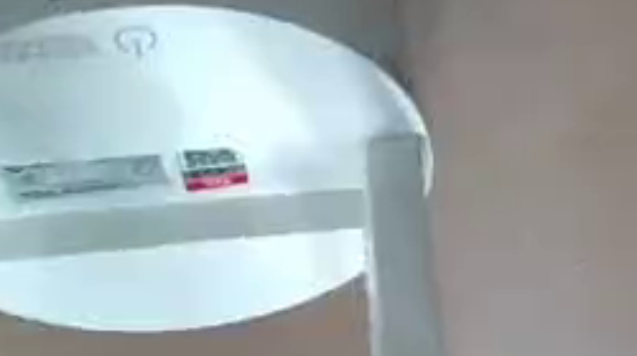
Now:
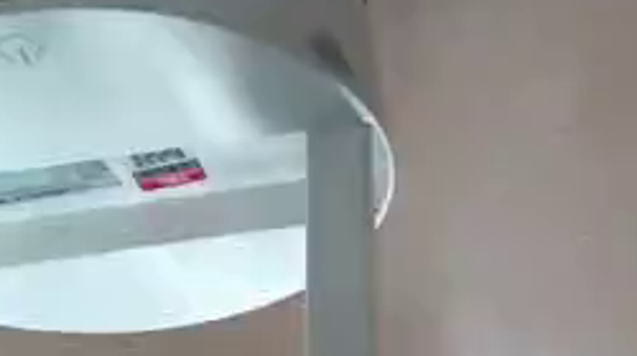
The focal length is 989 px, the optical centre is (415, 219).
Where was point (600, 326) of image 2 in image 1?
[600, 353]
